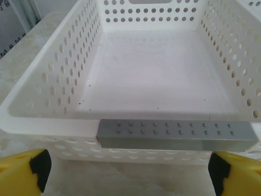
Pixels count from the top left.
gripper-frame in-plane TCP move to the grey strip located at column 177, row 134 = Right by 1 in, up by 1 in
